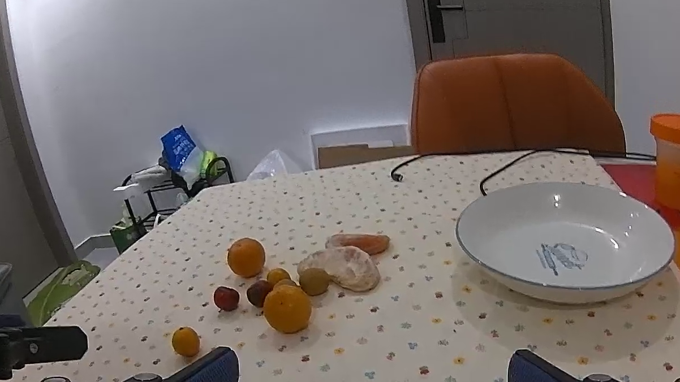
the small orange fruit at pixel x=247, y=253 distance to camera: 425 mm
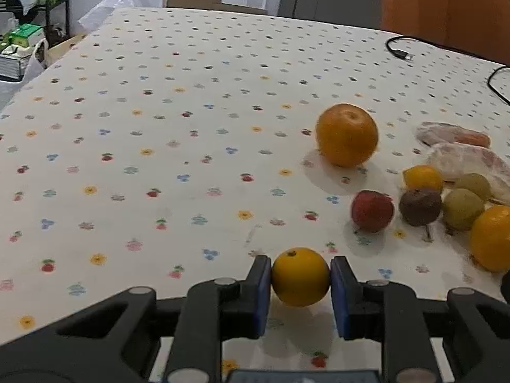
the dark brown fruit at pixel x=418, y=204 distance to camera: 221 mm
